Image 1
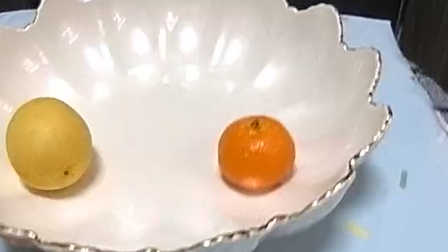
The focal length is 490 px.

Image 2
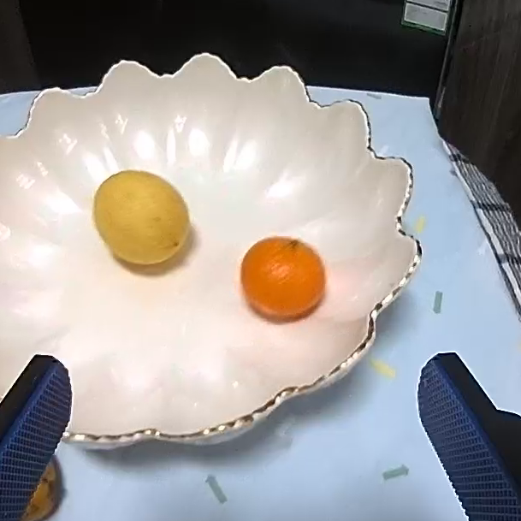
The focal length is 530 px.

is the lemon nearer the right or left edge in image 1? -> Left.
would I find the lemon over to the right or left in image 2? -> Left.
